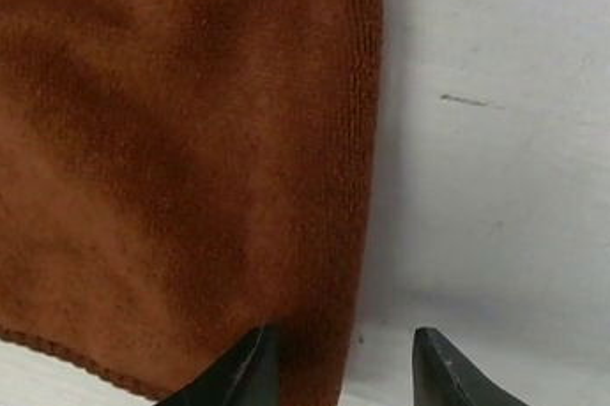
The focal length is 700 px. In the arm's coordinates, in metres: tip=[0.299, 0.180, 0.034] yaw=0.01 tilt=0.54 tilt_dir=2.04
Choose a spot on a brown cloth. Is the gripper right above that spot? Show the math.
Brown cloth: pixel (75, 55)
Where the gripper would land: (356, 320)
Offset right in the picture ~ -0.061 m
Offset up in the picture ~ 0.058 m
Picture right, in the arm's axes = (cos(yaw), sin(yaw)) = (cos(0.01), sin(0.01)) = (1.000, 0.010)
Picture up, in the arm's axes = (-sin(yaw), cos(yaw)) = (-0.010, 1.000)
Move = offset right * picture right + offset up * picture up = -0.061 * (1.000, 0.010) + 0.058 * (-0.010, 1.000) = (-0.062, 0.057) m
New position = tip + move = (0.299, 0.180) + (-0.062, 0.057) = (0.237, 0.237) m
Distance to move = sqrt((-0.062)**2 + 0.057**2) = 0.084 m
Lined up (within 0.02 m)? 0.084 >= 0.02, so no
